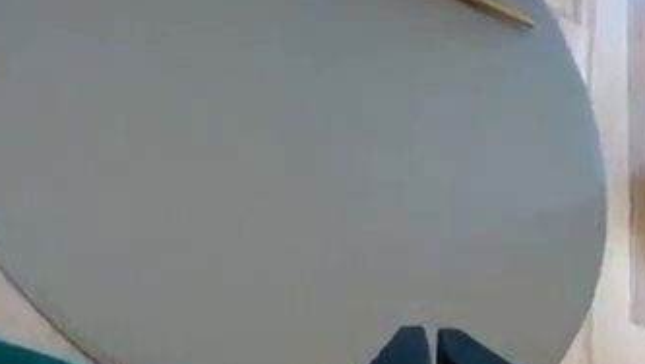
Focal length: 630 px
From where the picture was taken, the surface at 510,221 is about 13.7 inches away.
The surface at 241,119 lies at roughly 11.7 inches from the camera.
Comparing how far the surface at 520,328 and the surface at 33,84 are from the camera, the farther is the surface at 520,328.
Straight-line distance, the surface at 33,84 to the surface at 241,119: 3.3 inches.
